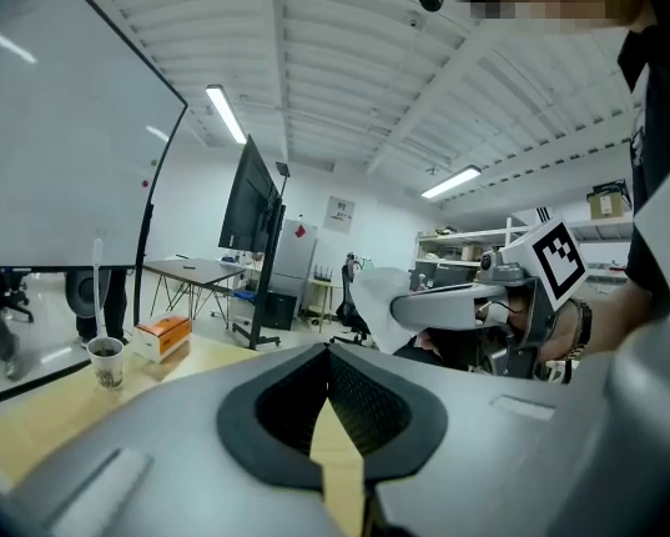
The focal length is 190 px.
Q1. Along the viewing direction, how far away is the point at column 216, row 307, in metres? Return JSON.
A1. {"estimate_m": 2.40}

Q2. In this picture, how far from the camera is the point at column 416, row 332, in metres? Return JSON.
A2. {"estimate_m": 0.18}

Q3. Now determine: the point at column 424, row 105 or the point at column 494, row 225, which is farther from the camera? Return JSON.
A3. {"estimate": "point at column 494, row 225"}

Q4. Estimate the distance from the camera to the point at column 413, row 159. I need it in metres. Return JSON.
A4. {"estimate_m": 2.56}

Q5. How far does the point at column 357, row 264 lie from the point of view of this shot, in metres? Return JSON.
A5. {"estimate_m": 2.18}

